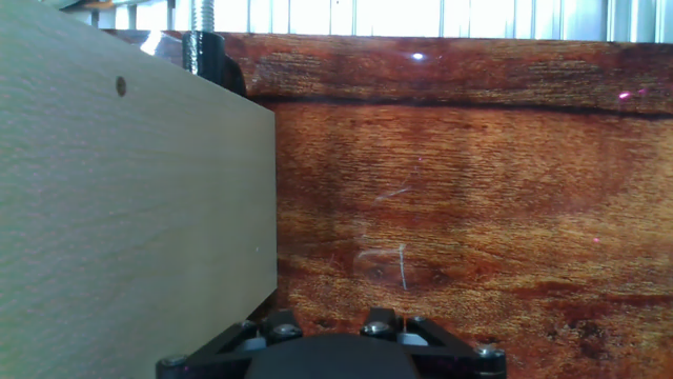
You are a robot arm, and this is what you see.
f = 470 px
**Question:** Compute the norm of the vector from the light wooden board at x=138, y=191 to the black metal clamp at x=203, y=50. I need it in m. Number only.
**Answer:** 0.150

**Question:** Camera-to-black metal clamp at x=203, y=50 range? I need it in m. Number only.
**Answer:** 0.328

